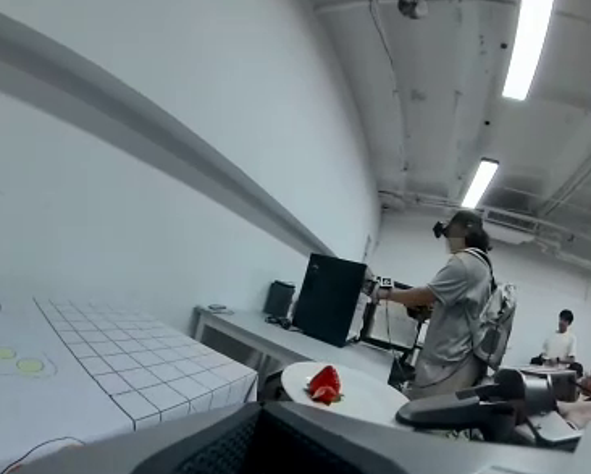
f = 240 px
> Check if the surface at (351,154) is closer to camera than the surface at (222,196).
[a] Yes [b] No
[b] No
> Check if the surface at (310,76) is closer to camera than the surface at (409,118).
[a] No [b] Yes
[b] Yes
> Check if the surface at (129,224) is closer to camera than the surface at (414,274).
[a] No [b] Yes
[b] Yes
